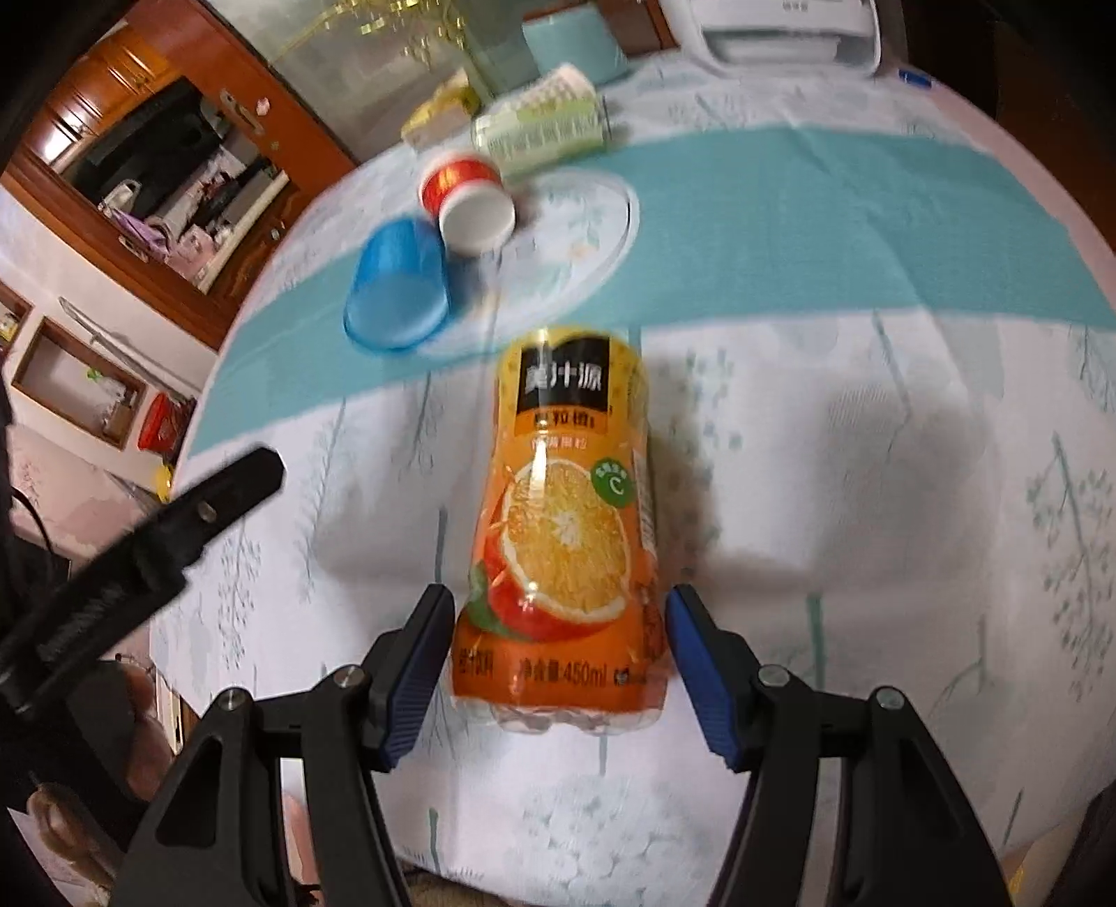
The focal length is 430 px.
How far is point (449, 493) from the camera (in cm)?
21.1
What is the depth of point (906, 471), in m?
0.133
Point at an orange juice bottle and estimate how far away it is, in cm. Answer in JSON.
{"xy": [559, 625], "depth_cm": 9.6}
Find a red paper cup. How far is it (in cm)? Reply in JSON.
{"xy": [462, 193], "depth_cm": 23.1}
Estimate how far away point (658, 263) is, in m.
0.217
